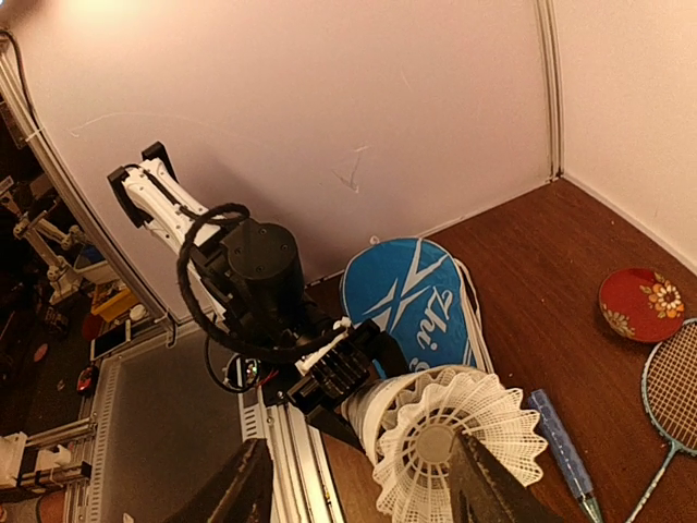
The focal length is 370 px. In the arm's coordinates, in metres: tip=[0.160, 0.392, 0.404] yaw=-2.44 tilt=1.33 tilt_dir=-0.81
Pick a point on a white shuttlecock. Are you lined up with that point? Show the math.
White shuttlecock: pixel (500, 424)
Spot straight below the gripper: (394, 500)
Offset right in the image ~ 0.047 m
Offset up in the image ~ 0.027 m
Image right, in the arm's axes = (cos(yaw), sin(yaw)) = (cos(-2.44), sin(-2.44)) = (-0.764, -0.645)
Image up, in the arm's axes = (-sin(yaw), cos(yaw)) = (0.645, -0.764)
Move = offset right * image right + offset up * image up = 0.047 * (-0.764, -0.645) + 0.027 * (0.645, -0.764) = (-0.018, -0.051) m
Target = tip + move = (0.160, 0.392) + (-0.018, -0.051) = (0.142, 0.341) m
Distance to move = sqrt((-0.018)**2 + (-0.051)**2) = 0.054 m
Lined up (within 0.02 m)? 0.054 >= 0.02, so no
